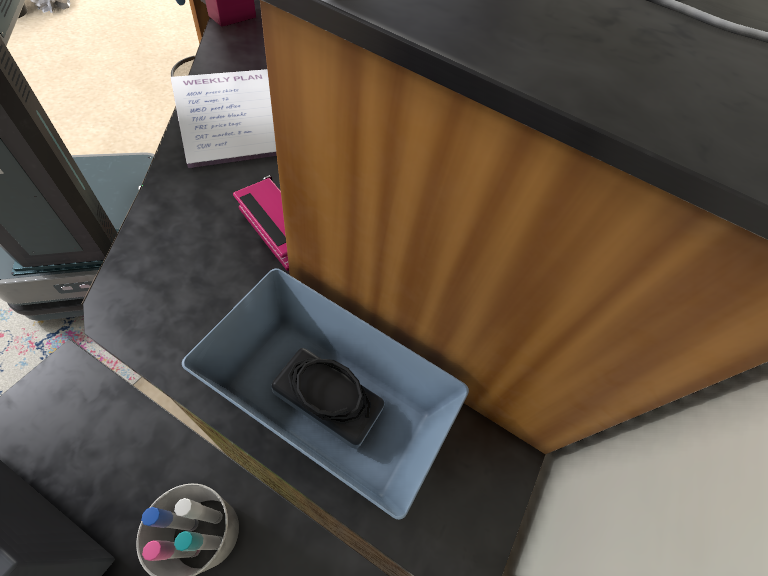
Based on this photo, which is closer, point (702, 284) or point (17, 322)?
point (702, 284)

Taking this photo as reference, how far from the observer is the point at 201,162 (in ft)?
2.508

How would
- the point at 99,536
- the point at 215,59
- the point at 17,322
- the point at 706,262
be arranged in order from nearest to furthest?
1. the point at 706,262
2. the point at 99,536
3. the point at 215,59
4. the point at 17,322

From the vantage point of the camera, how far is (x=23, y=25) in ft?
6.952

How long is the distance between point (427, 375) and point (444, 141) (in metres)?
0.316

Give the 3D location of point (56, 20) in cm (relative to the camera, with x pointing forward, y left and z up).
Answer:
(217.7, 171.5, 140.1)

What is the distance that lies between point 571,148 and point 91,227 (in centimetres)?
119.0

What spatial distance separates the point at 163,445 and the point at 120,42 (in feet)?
8.030

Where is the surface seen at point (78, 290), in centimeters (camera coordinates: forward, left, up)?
(119.4, 87.8, -0.7)

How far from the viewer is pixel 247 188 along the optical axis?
69.7 cm

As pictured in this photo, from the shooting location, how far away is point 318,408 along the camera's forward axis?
528mm

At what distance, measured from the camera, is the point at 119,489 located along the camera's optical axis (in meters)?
0.487

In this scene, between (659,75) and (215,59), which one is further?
(215,59)

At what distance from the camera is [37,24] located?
84.19 inches

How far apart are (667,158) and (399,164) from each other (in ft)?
0.607

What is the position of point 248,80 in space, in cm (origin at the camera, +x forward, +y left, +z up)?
(90.7, 29.6, 45.3)

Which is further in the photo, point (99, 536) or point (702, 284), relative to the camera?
point (99, 536)

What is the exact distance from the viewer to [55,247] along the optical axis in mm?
1082

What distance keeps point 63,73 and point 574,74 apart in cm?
252.2

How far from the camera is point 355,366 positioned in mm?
599

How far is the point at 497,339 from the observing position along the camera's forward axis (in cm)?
44.1

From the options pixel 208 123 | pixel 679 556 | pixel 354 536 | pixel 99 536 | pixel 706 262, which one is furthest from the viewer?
pixel 208 123

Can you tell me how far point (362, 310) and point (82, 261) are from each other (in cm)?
100.2
